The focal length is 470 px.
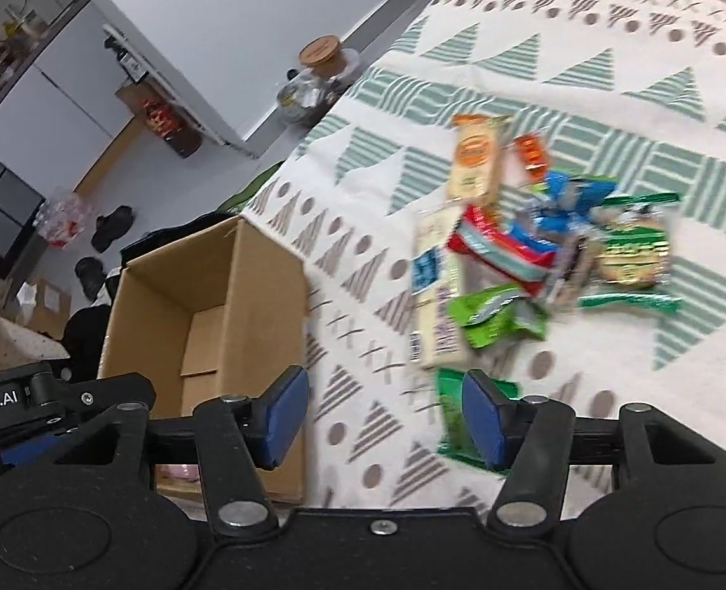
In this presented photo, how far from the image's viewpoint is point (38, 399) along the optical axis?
0.404 feet

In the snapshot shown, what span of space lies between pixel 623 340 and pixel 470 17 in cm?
39.9

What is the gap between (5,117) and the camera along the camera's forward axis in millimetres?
1671

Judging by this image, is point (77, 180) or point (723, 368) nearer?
point (723, 368)

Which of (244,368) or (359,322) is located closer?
(244,368)

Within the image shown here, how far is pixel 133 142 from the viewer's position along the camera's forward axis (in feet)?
6.823

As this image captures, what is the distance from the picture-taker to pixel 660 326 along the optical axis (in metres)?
0.227

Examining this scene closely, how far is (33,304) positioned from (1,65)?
1278mm

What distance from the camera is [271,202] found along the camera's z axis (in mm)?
472

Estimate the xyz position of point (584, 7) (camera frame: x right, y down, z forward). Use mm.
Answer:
(221, -285, 372)

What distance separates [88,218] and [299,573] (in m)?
2.318

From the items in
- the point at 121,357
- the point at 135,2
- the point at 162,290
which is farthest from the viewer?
the point at 135,2

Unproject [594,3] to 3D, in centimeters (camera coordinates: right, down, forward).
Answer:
(23.2, -28.9, 36.7)

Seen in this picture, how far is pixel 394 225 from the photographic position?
374 mm

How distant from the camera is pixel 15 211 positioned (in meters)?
2.281

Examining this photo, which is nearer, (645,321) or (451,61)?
(645,321)

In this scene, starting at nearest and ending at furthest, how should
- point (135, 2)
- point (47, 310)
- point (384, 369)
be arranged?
point (384, 369), point (135, 2), point (47, 310)

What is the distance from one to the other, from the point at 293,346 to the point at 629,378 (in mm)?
222

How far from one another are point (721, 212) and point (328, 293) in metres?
0.296

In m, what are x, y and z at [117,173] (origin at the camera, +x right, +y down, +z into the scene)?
(-1.192, -0.563, 2.015)

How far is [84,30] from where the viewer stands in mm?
1724

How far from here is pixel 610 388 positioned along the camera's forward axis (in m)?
0.226

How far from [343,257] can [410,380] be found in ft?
0.416
